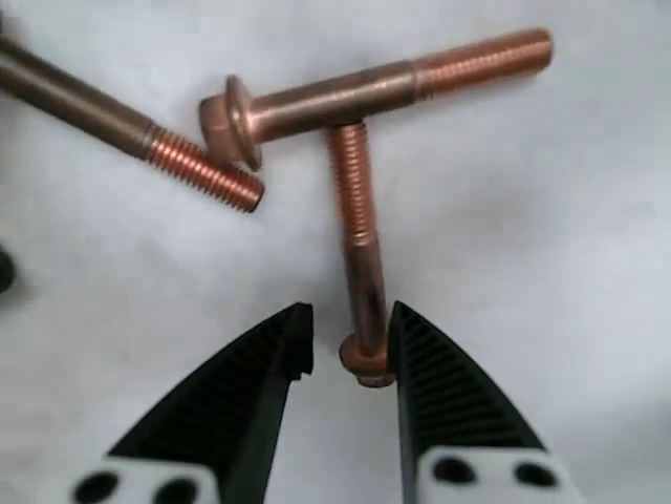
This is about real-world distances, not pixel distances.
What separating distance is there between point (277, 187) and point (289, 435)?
96 mm

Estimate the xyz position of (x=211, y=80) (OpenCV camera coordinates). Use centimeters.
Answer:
(-3.0, -4.2, 11.6)

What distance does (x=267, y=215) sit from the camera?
0.436ft

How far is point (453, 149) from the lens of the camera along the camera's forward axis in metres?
0.125

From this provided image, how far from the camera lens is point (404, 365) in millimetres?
106

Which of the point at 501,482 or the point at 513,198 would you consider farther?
the point at 513,198

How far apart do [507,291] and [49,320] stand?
14.3 centimetres

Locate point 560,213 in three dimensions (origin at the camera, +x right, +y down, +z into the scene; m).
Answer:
(0.063, -0.011, 0.134)

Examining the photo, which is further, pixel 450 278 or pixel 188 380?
pixel 450 278

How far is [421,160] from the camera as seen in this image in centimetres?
12.6

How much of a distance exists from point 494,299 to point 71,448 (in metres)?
0.161

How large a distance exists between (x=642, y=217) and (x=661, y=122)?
0.088 ft

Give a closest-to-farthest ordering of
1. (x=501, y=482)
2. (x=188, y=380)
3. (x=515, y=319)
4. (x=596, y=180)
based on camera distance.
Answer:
(x=501, y=482)
(x=188, y=380)
(x=596, y=180)
(x=515, y=319)

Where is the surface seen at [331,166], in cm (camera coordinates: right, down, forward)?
(-0.1, -2.3, 12.6)

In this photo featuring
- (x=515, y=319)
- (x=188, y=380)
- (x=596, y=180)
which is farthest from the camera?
(x=515, y=319)

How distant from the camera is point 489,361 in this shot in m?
0.159

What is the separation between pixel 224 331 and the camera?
152 millimetres

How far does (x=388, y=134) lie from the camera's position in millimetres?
123

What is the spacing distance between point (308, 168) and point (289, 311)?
40 millimetres

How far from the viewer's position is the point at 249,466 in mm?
86

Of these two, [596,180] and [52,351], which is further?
[52,351]

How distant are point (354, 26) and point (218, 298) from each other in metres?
0.086

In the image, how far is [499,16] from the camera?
0.361 ft
